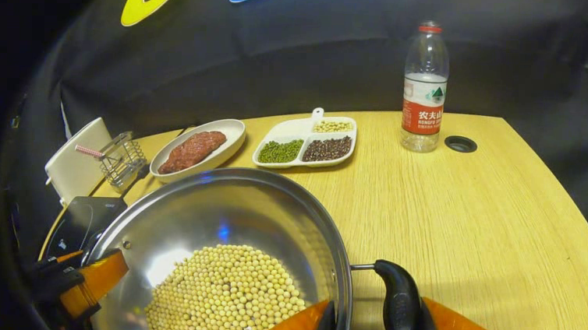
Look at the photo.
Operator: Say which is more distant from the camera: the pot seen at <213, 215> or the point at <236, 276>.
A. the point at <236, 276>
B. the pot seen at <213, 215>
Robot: B.
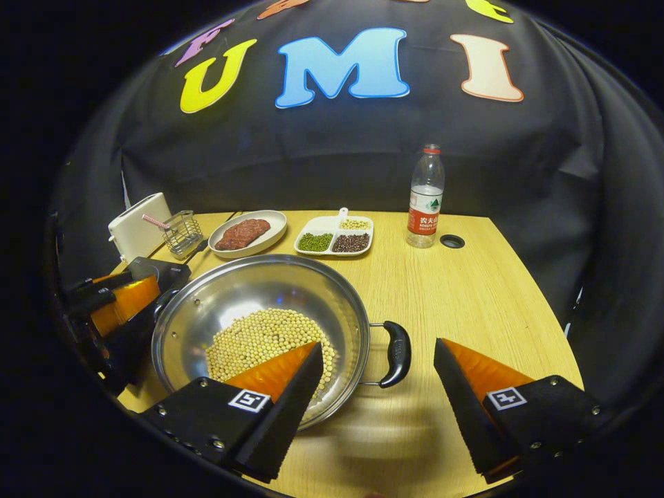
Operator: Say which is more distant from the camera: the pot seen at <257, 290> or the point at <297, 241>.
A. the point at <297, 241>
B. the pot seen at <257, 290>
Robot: A.
